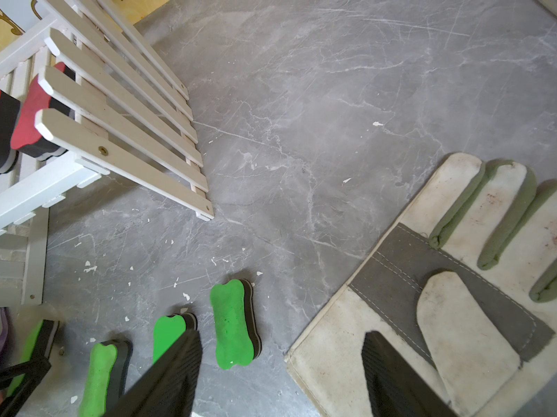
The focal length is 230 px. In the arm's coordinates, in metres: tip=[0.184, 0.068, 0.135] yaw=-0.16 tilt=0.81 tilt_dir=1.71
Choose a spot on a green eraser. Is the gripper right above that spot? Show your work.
Green eraser: at (238, 342)
Going straight down, the gripper lands at: (321, 313)
Error right in the picture ≈ -0.074 m
Error up in the picture ≈ -0.024 m
Picture right, in the arm's axes = (cos(yaw), sin(yaw)) = (cos(-0.16), sin(-0.16)) = (0.987, -0.159)
Picture up, in the arm's axes = (-sin(yaw), cos(yaw)) = (0.159, 0.987)
Move = error right × picture right + error up × picture up = -0.074 × (0.987, -0.159) + (-0.024) × (0.159, 0.987) = (-0.077, -0.012) m
Target = tip + move = (0.184, 0.068) + (-0.077, -0.012) = (0.107, 0.056) m
Distance to move = √((-0.077)² + (-0.012)²) = 0.078 m
Lined up (within 0.02 m)? 0.078 ≥ 0.02, so no
